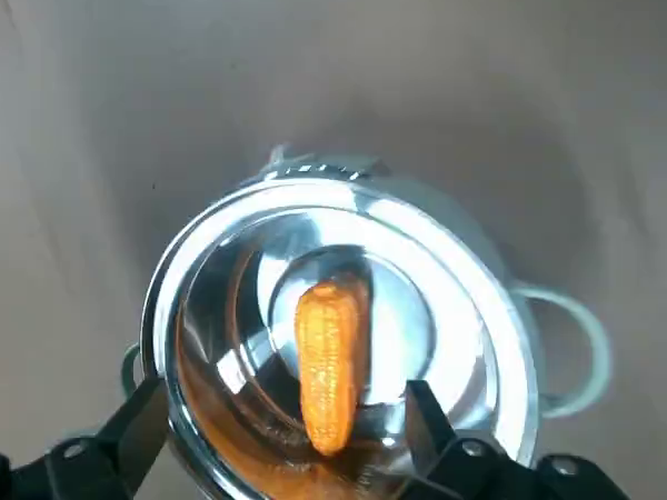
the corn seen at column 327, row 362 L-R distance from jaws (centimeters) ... right by 1.8
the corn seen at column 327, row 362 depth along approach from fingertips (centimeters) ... 13.4
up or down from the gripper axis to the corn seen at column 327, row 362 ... down
